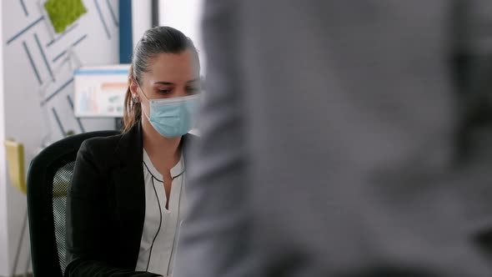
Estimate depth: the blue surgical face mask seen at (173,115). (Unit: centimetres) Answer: ~175.2 centimetres
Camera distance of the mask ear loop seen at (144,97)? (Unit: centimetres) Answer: ~178.0 centimetres
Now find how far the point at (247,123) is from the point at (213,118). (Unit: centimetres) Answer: ~3.4 centimetres
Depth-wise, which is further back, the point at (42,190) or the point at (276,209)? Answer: The point at (42,190)
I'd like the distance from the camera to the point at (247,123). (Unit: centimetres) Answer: ~81.9 centimetres
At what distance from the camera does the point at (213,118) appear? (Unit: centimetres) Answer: ~82.7 centimetres
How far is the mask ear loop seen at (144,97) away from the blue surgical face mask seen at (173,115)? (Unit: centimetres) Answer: ~7.9 centimetres
